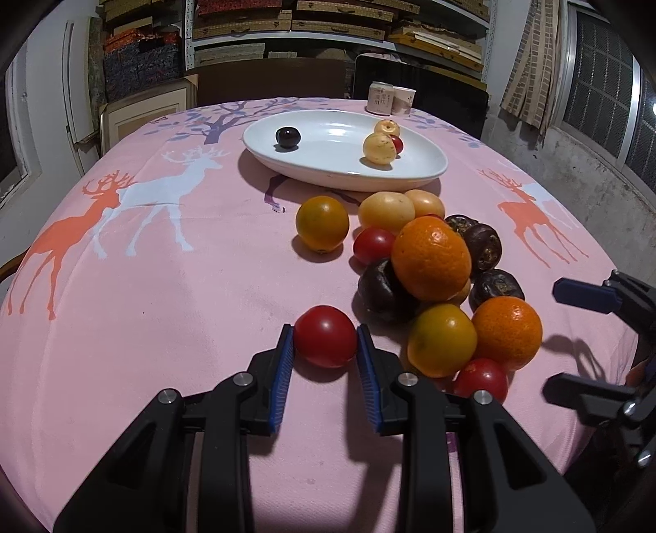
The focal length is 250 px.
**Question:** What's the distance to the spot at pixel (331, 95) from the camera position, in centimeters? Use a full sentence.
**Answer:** Along the camera's viewing axis, the spot at pixel (331, 95) is 118.6 cm out.

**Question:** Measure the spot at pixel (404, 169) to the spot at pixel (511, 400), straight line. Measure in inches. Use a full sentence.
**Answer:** The 3D distance between the spot at pixel (404, 169) and the spot at pixel (511, 400) comes to 10.6 in.

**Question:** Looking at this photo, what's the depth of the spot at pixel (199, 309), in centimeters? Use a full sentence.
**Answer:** The range from the camera to the spot at pixel (199, 309) is 13.4 cm.

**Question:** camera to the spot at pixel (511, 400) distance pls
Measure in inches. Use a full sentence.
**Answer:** Along the camera's viewing axis, the spot at pixel (511, 400) is 4.1 in out.

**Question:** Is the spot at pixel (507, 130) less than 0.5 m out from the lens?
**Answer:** no

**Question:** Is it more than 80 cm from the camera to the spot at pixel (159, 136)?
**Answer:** no

